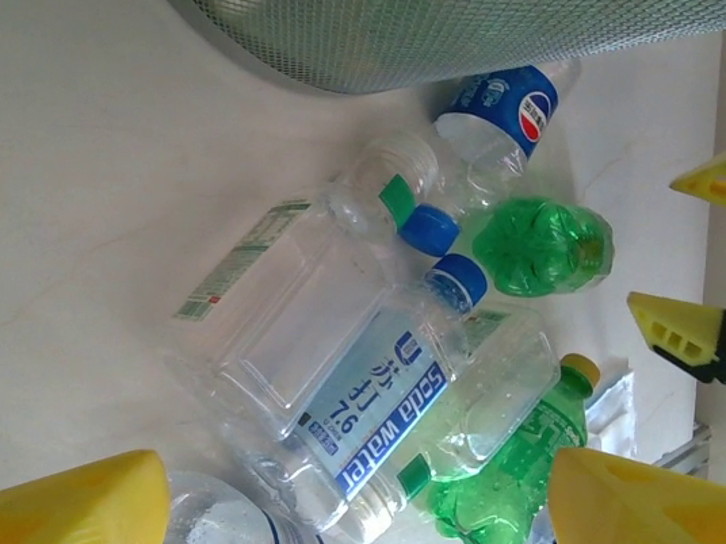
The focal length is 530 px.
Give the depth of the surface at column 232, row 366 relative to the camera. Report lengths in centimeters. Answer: 18.7 cm
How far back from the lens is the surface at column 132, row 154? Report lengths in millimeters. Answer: 217 mm
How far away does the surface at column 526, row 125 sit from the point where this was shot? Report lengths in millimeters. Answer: 291 mm
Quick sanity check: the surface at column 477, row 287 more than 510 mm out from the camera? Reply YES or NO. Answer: NO
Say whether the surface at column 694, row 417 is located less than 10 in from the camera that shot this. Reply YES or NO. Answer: NO
